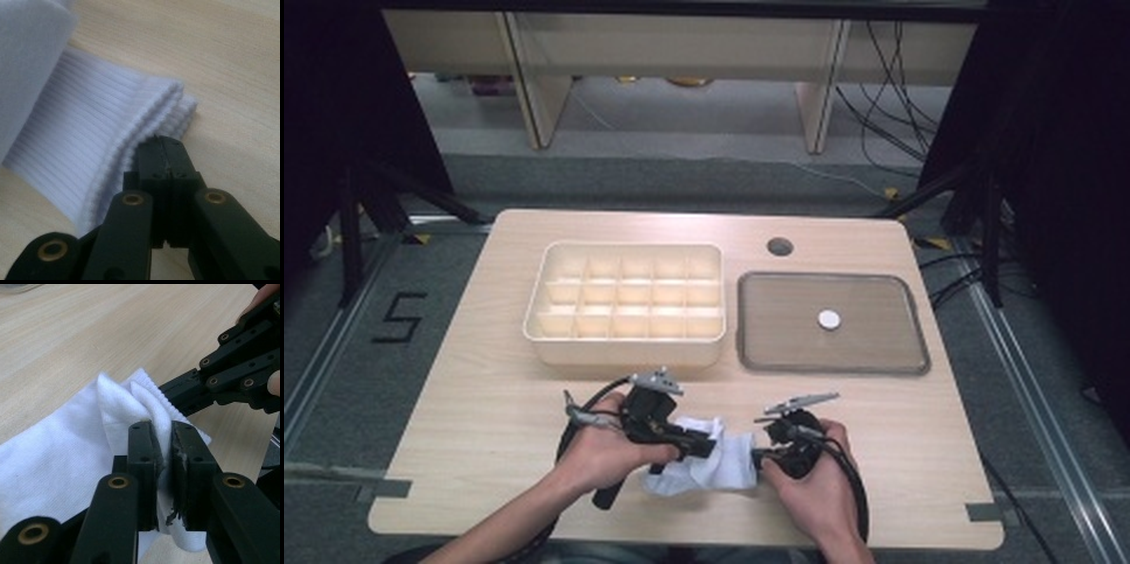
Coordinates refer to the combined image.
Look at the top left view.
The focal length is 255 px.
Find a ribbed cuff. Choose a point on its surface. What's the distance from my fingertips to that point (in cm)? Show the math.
Where the fingertips would meet: pixel (154, 154), depth ≈ 11.2 cm
Ribbed cuff: pixel (92, 145), depth ≈ 10.5 cm
Ahead = object depth − fingertip depth = 10.5 − 11.2 = -0.7 cm
Right of the fingertips ≈ -2.6 cm
Down from the fingertips ≈ -0.4 cm
Straight-line distance = √(ahead² + right² + down²) = √((-0.7)² + (-2.6)² + (-0.4)²) = 2.7 cm
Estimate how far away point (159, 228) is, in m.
0.074
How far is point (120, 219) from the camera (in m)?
0.060
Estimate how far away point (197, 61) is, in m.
0.127
